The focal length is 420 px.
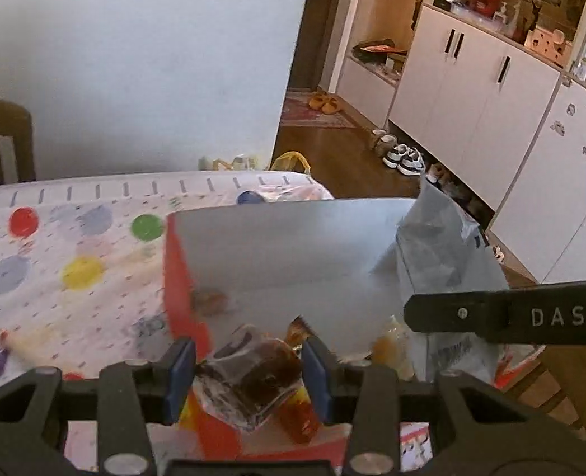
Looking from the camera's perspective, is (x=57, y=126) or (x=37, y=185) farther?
(x=57, y=126)

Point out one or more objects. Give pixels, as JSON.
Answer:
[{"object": "red-and-white cardboard box", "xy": [177, 282]}]

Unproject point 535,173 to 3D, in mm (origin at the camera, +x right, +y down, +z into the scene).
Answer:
(1106, -293, 1650)

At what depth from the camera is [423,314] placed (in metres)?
0.175

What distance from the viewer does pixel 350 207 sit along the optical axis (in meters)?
0.400

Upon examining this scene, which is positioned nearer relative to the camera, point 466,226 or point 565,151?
point 466,226

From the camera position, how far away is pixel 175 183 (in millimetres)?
533

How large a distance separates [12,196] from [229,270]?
308mm

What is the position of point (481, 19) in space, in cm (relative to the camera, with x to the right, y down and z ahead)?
(104.6, -117.7, 187.3)

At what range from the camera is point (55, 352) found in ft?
1.003

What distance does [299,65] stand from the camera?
2.845 meters

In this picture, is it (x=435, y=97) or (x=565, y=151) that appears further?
(x=435, y=97)

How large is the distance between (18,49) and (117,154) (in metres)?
0.440

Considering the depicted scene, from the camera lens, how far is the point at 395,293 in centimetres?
46.3

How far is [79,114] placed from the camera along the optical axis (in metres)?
1.002

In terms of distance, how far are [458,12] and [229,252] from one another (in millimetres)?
2211

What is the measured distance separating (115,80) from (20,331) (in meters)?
0.887

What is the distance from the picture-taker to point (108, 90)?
100.2cm
